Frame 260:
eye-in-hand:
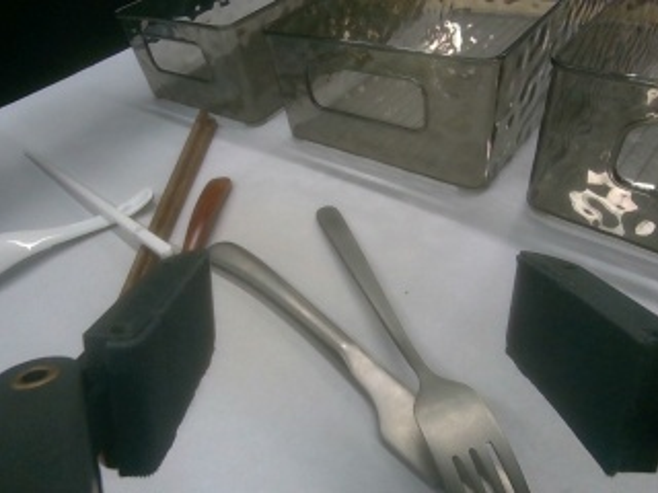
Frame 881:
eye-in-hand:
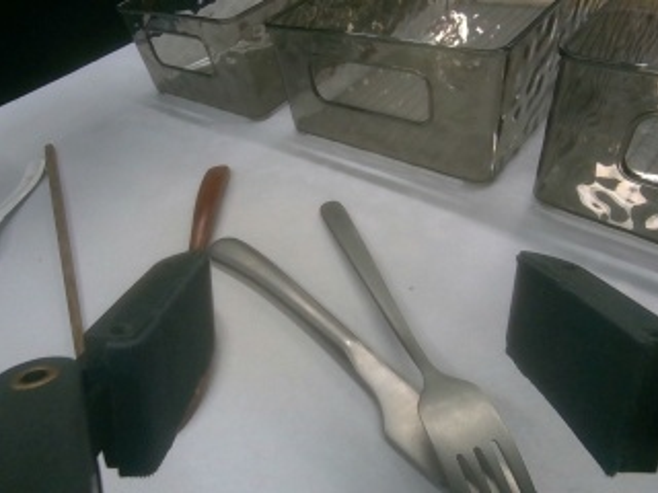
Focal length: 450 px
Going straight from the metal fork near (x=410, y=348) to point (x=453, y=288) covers 0.038 m.
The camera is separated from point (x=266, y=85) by 0.335 m.
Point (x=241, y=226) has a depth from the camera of 0.262 m.
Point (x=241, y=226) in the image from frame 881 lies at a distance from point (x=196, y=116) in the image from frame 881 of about 0.157 m.
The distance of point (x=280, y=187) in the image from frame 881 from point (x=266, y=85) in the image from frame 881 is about 0.101 m.
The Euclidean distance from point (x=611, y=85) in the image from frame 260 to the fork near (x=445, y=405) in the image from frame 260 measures 0.134 m.
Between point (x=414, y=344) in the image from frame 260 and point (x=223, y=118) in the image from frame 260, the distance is 0.261 m.
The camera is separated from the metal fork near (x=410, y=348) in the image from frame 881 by 0.187 m.
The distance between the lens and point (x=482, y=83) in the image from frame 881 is 0.211 m.
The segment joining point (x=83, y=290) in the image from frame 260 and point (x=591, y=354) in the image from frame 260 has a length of 0.250 m.
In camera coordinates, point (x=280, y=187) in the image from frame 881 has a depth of 0.282 m.
